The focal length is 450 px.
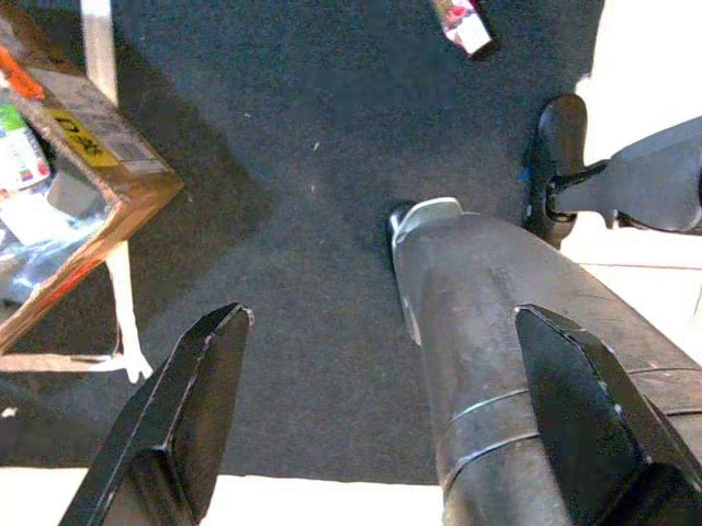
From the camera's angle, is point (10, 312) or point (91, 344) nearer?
point (10, 312)

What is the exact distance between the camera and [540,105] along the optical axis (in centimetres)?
60.1

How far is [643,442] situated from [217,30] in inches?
24.64

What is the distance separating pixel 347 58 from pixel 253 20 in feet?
0.412

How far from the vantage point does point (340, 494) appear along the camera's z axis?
749 mm

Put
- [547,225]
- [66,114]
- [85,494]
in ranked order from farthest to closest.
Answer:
[547,225] → [66,114] → [85,494]

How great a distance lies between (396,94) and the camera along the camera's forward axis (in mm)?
588

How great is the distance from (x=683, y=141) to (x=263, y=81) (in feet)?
1.523

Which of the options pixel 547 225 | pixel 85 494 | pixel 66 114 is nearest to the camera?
pixel 85 494

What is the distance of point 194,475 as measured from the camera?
0.074 metres

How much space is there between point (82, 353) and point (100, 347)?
0.096ft

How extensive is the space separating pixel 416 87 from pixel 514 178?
7.47 inches

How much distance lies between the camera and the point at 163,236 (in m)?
0.624

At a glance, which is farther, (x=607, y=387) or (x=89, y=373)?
(x=89, y=373)

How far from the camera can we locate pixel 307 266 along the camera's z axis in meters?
0.645

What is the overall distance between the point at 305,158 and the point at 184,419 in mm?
559

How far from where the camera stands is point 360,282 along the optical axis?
25.88 inches

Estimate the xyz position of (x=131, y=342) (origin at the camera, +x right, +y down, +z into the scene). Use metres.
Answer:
(-0.337, 0.121, 0.663)

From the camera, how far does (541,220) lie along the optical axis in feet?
1.977

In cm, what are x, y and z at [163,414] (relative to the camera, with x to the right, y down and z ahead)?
(-3.0, 2.4, 6.9)

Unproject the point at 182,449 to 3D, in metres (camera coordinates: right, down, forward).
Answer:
(-0.027, 0.030, 0.070)

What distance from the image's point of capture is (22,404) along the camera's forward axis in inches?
27.04

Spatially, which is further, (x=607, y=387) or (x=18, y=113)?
(x=18, y=113)
